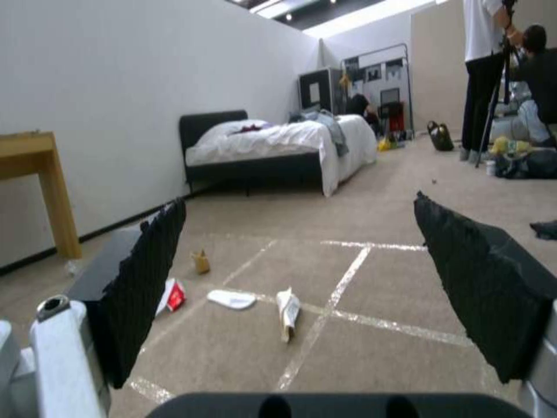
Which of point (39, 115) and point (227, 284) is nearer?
point (227, 284)

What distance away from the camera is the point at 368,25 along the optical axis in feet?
21.229

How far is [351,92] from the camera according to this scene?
6124 millimetres

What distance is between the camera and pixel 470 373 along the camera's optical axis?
80.8cm

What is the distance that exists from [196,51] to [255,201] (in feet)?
6.869

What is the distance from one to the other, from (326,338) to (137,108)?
3.203 metres

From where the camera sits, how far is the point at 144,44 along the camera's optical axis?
3399mm

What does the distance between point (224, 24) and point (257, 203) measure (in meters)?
2.764

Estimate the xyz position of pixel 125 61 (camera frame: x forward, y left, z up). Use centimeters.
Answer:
(320.6, 174.0, 128.6)

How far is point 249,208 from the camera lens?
2.886m

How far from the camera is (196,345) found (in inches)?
44.67

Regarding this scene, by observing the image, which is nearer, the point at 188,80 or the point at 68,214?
the point at 68,214

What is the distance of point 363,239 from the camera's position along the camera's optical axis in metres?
1.752

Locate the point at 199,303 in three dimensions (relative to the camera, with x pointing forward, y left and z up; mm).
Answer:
(1414, 392, -347)

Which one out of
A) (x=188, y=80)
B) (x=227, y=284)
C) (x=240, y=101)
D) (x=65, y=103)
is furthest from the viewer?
(x=240, y=101)

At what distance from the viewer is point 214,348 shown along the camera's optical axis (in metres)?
1.101

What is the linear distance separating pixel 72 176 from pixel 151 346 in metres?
2.300

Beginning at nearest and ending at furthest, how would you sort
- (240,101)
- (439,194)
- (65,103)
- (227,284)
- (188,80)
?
(227,284), (439,194), (65,103), (188,80), (240,101)

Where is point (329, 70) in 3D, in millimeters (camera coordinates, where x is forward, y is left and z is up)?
(5992, -1099, 2246)

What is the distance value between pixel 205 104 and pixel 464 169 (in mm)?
3372

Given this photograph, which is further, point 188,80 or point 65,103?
point 188,80

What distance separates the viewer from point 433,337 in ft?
3.115

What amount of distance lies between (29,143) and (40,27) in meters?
1.009
